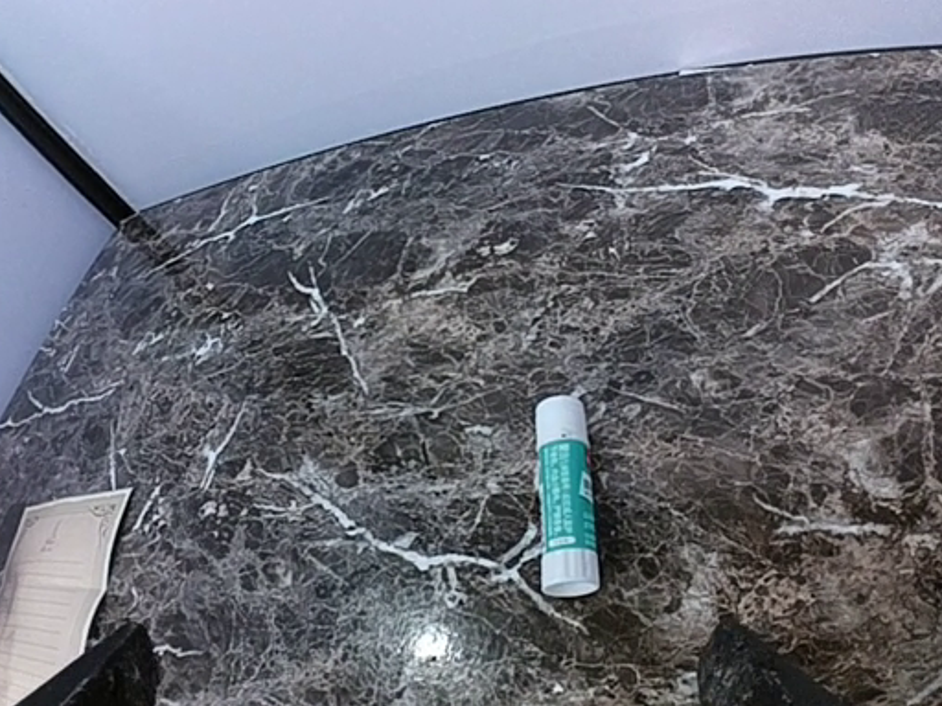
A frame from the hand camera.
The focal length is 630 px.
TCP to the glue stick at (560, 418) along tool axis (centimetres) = 17.7
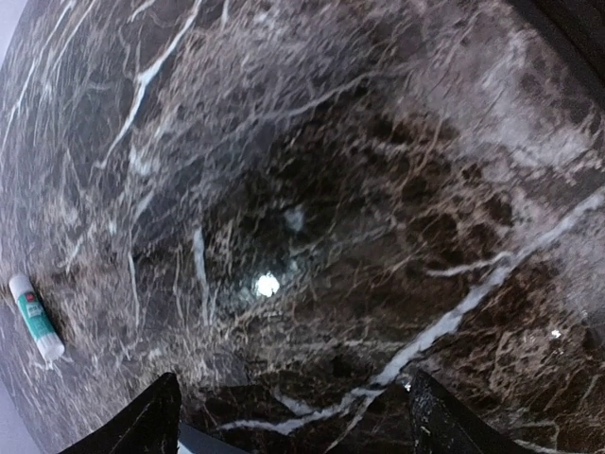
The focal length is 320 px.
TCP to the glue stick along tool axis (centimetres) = 8.3
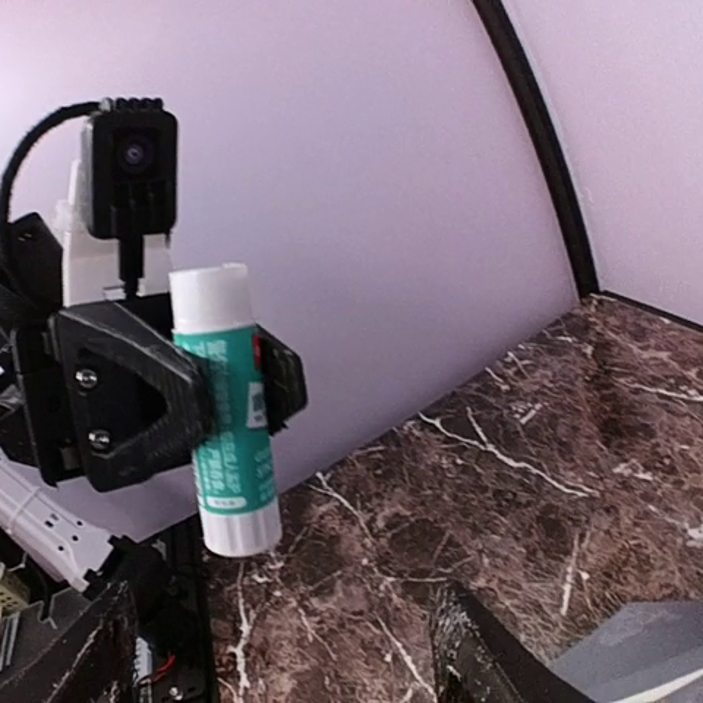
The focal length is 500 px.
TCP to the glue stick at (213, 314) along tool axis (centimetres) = 5.7
